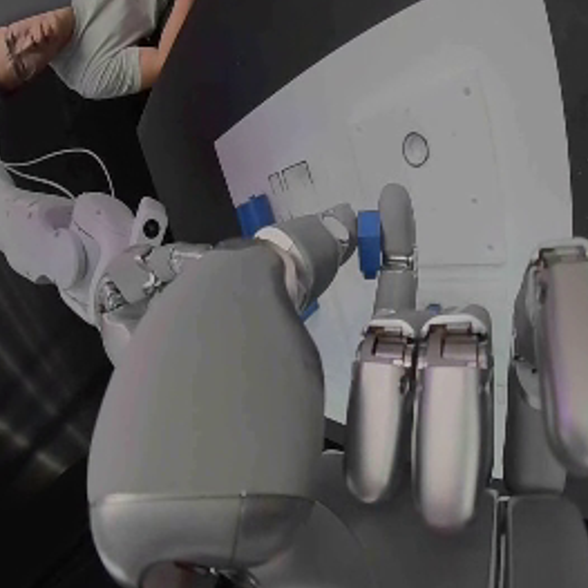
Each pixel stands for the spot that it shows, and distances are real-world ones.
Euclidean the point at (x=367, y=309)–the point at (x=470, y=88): 0.193 meters.
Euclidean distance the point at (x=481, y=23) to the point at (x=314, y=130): 0.162 meters.
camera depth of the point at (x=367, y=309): 0.304 meters.
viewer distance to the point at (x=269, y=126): 0.301 meters.
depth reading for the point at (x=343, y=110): 0.234 meters.
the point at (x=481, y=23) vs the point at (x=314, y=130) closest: The point at (x=481, y=23).
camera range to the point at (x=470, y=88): 0.156 meters.
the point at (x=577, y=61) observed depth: 0.106 meters.
